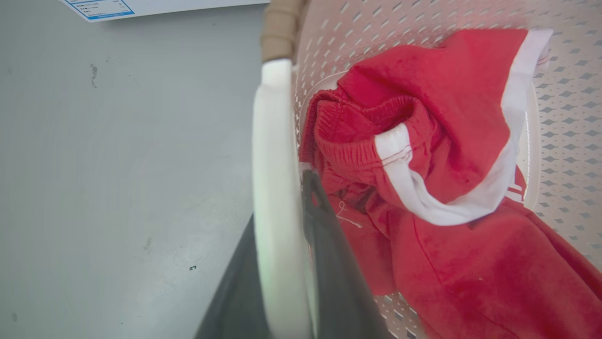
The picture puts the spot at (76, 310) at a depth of 0.323 m.
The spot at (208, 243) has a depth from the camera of 0.344 m.
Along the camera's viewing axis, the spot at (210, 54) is 0.366 m out.
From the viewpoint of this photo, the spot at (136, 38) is 0.358 m away.
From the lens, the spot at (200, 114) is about 0.357 m away.
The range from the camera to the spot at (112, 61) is 0.352 m.
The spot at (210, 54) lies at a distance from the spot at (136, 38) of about 0.123 m.
